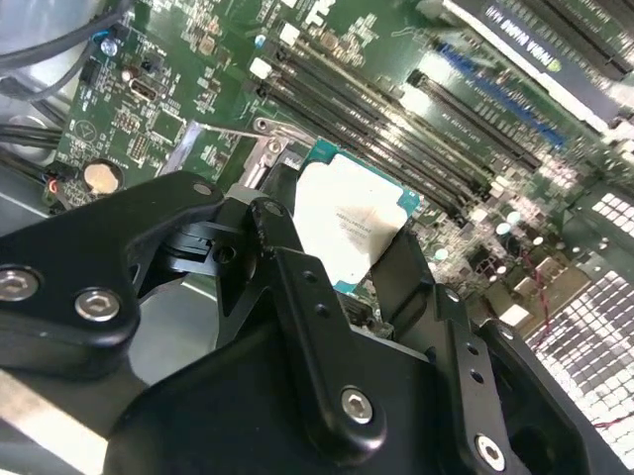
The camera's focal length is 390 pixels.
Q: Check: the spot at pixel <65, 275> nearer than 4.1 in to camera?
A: yes
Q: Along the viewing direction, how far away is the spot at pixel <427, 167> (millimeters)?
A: Depth: 236 mm.
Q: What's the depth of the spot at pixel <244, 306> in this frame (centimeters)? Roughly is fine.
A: Depth: 10 cm.
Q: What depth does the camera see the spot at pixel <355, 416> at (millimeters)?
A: Estimated at 61 mm.
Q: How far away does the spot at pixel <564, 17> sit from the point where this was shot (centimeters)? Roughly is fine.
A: 20 cm, roughly.
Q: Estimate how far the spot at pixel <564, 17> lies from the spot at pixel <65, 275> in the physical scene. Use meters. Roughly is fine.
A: I'd say 0.24 m.
